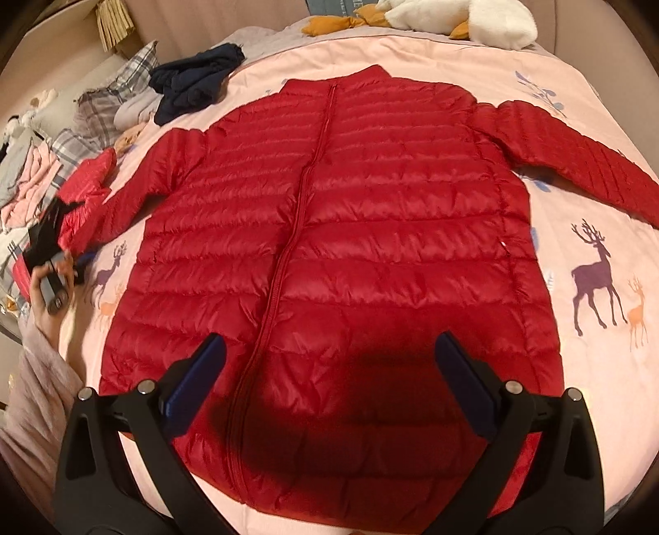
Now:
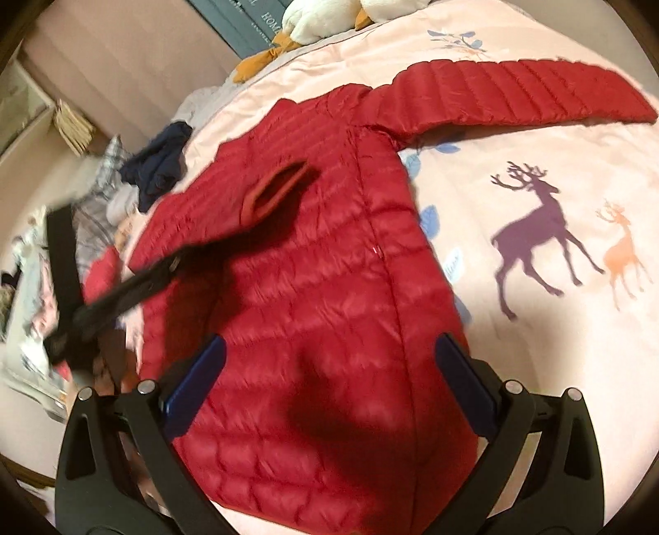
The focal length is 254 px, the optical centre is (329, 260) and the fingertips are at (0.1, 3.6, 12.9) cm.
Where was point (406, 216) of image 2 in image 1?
[527, 229]
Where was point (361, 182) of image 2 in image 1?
[497, 183]
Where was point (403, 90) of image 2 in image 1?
[518, 121]
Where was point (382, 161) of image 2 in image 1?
[507, 173]
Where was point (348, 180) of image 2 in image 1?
[484, 176]
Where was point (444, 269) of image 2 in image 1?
[546, 282]
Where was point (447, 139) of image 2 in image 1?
[541, 178]
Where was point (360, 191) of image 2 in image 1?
[498, 191]
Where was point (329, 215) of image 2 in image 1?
[464, 198]
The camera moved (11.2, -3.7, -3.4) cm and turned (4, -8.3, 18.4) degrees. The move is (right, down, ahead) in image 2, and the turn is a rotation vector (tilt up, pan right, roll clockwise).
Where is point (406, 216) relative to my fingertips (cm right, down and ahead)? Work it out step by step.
In image 1: (527, 229)
Lens distortion: too large to triangulate
Depth ~ 17.2 cm
Right of the camera ~ 5.4 cm
Down from the camera ~ -3.1 cm
Offset = (right, down, depth) - fingertips = (5.4, -3.1, 17.2) - (0.1, 3.6, 12.9) = (5.3, -6.7, 4.3) cm
Would the fingertips close on that exact spot? no
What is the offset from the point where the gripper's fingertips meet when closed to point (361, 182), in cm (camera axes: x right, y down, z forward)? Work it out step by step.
In image 1: (497, 183)
Lens distortion: too large to triangulate
Depth ~ 19.4 cm
Right of the camera ~ 2.5 cm
Down from the camera ~ -6.2 cm
Offset = (right, down, depth) - fingertips = (2.5, -6.2, 19.4) - (0.1, 3.6, 12.9) = (2.4, -9.8, 6.5) cm
Would the fingertips close on that exact spot? no
